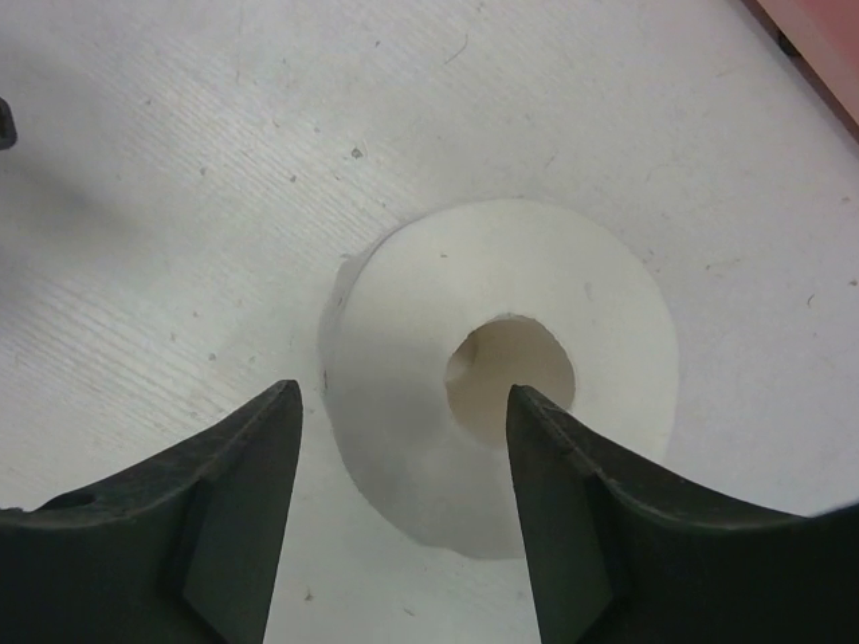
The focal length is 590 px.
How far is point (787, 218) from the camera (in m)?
0.310
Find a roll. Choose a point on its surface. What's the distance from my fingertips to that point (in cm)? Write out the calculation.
Where the fingertips would meet: pixel (401, 392), depth ≈ 14.9 cm
Roll: pixel (498, 298), depth ≈ 16.8 cm
Forward = object depth - fingertip depth = 16.8 - 14.9 = 1.9 cm
Right of the fingertips ≈ 2.8 cm
Down from the fingertips ≈ -2.5 cm
Distance = √(forward² + right² + down²) = √(1.9² + 2.8² + (-2.5)²) = 4.2 cm
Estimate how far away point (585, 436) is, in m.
0.103
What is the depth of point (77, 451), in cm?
25.9
